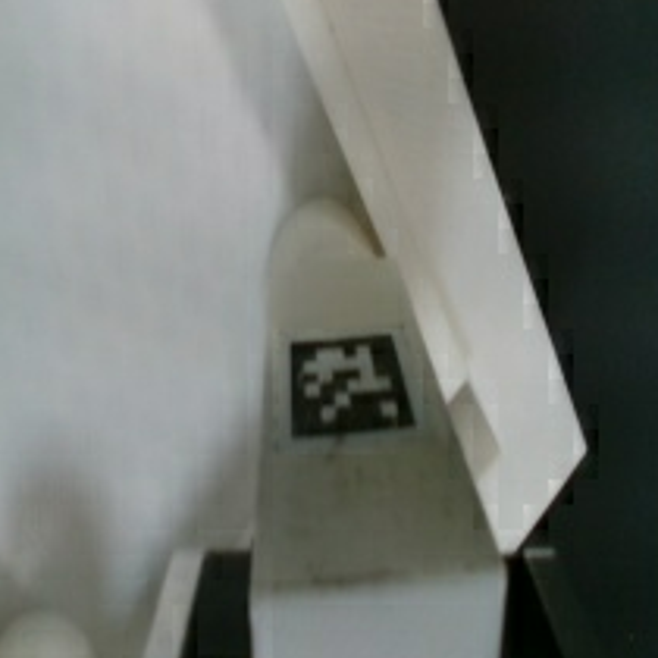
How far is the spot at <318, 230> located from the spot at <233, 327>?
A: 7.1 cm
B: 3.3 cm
B: 3.3 cm
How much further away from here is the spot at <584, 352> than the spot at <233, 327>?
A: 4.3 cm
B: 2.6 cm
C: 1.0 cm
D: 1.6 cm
B: 2.6 cm
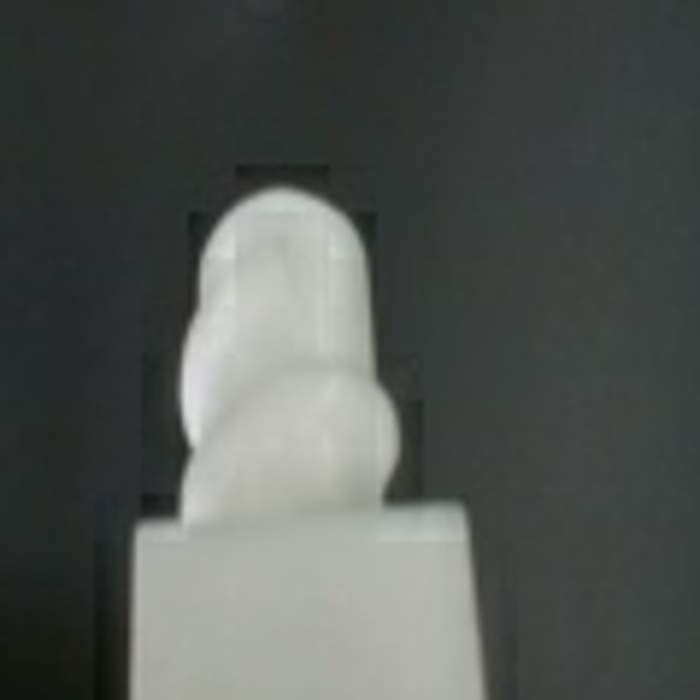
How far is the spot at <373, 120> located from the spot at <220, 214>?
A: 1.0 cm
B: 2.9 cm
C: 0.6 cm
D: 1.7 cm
B: 2.9 cm
